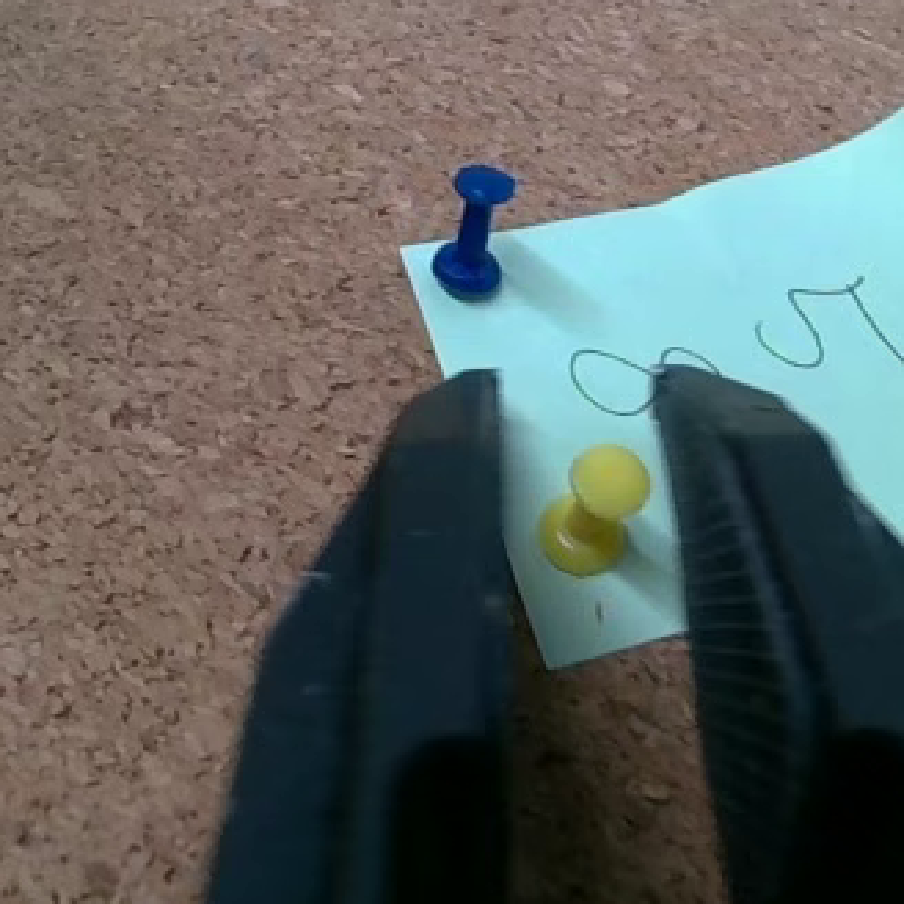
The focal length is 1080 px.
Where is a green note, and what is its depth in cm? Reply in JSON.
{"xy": [819, 373], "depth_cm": 11.3}
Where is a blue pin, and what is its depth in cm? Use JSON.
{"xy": [472, 232], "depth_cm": 11.4}
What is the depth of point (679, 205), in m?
0.130
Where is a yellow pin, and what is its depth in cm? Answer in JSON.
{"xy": [593, 511], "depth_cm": 8.9}
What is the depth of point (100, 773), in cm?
8.4
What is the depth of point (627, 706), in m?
0.089
